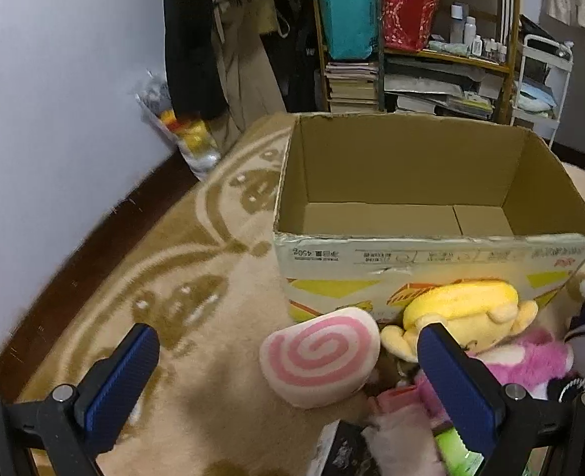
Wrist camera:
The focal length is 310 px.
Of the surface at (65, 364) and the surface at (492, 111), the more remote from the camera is the surface at (492, 111).
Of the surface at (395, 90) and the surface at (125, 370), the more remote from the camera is the surface at (395, 90).
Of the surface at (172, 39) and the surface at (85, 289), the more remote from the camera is the surface at (85, 289).
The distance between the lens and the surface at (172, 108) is 0.968 meters.
